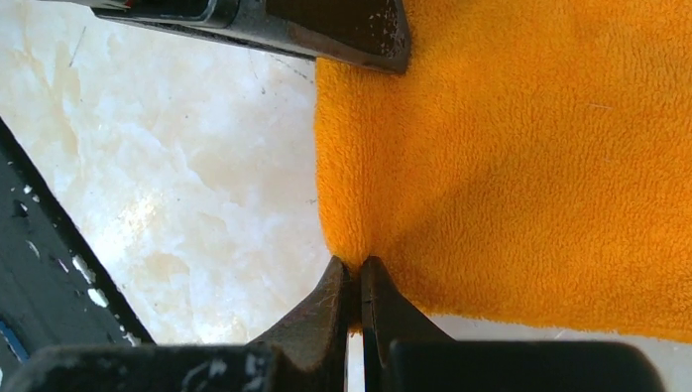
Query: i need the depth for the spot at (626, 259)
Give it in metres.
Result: The spot at (626, 259) sits about 0.124 metres away.
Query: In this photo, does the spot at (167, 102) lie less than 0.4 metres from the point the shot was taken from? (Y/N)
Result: Y
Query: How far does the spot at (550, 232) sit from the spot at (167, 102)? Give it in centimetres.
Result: Roughly 16.2 centimetres in a straight line.
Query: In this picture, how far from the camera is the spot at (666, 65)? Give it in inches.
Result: Approximately 4.6 inches.
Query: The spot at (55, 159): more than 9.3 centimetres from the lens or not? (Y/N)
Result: Y
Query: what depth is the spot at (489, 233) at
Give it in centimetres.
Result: Its depth is about 13.7 centimetres.
